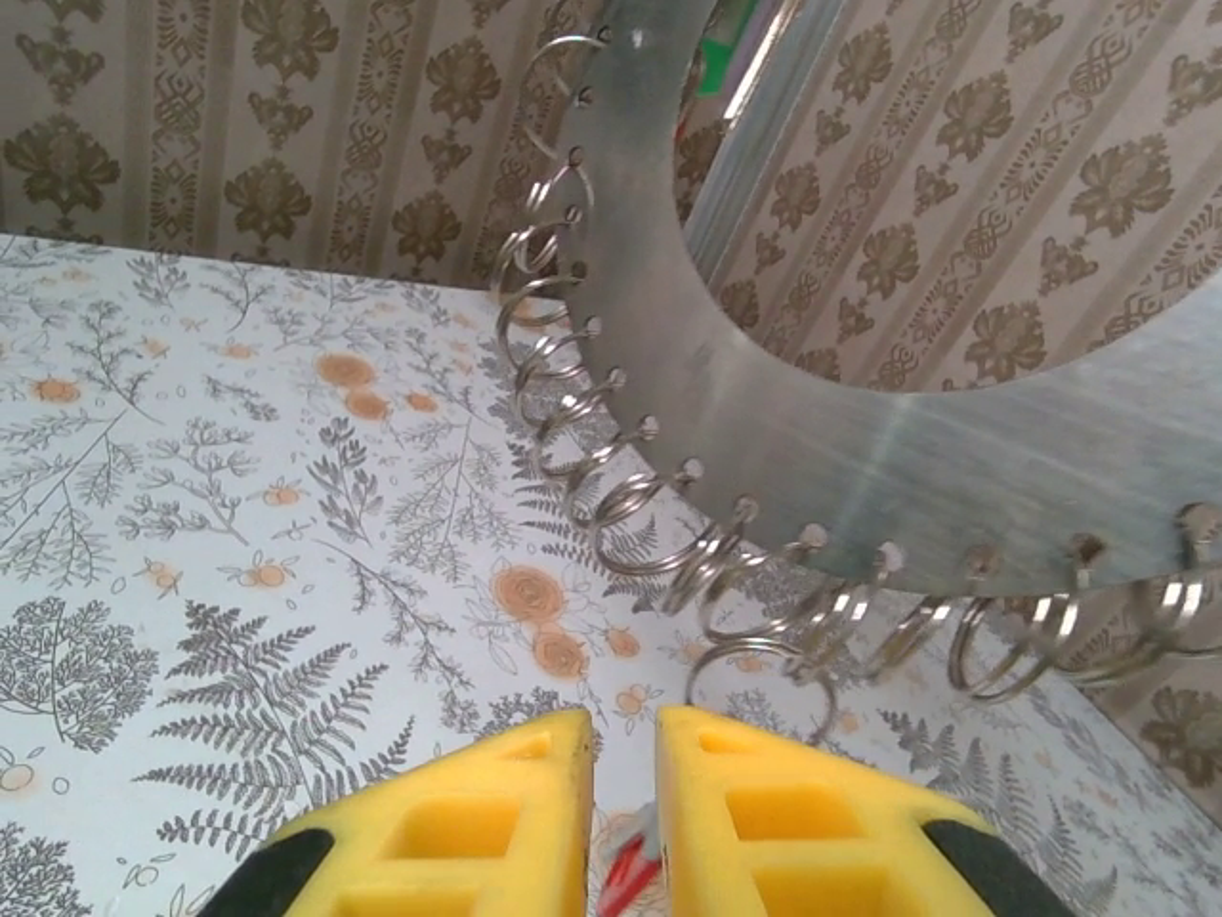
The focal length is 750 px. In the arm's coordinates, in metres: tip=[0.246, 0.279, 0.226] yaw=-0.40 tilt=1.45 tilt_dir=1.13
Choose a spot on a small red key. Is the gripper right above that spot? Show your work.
Small red key: at (627, 879)
Where the gripper would land: below the image
Error right in the image: about 0.085 m
Error up in the image: about 0.102 m
Image right, in the arm's axes = (cos(yaw), sin(yaw)) = (cos(-0.40), sin(-0.40)) = (0.921, -0.389)
Image up, in the arm's axes = (-sin(yaw), cos(yaw)) = (0.389, 0.921)
Move = error right * image right + error up * image up = 0.085 * (0.921, -0.389) + 0.102 * (0.389, 0.921) = (0.118, 0.061) m
Goal = tip + move = (0.246, 0.279) + (0.118, 0.061) = (0.364, 0.340) m
Distance to move = sqrt(0.118^2 + 0.061^2) = 0.133 m
Lined up (within 0.02 m)? 0.133 >= 0.02, so no
